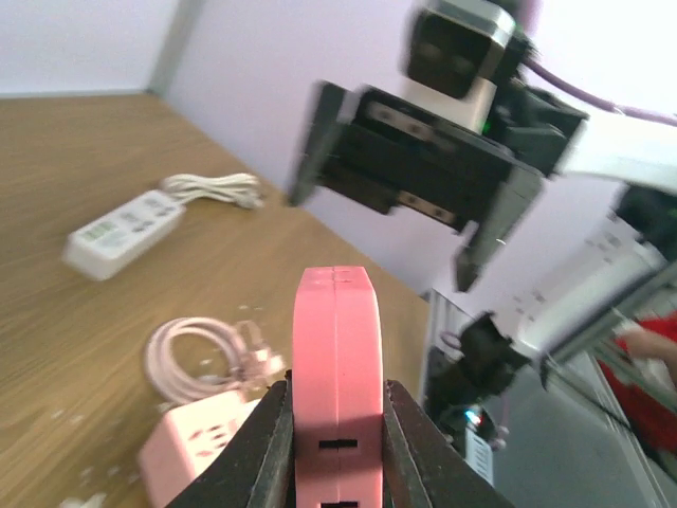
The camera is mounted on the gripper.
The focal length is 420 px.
From where this photo was taken, how far away is the white plug?
(a) 42 cm
(b) 64 cm
Answer: a
How much jaw opening does the white plug require?
(a) 19 cm
(b) 10 cm
(c) 6 cm
Answer: c
